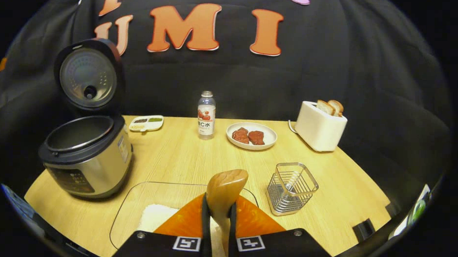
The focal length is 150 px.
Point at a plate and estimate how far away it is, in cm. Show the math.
Position in the image: (249, 126)
Opposite edges: (226, 132), (275, 140)
Apparent size = sqrt((275 - 226)^2 + (140 - 132)^2) = 50 px
Real size ≈ 20.6 cm
Distance = focal length * real size / apparent size = 150 * 20.6 / 50 = 61.8 cm
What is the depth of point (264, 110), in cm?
82.5
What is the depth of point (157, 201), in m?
0.29
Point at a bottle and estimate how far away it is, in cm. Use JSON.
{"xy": [206, 102], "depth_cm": 55.2}
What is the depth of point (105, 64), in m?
0.28
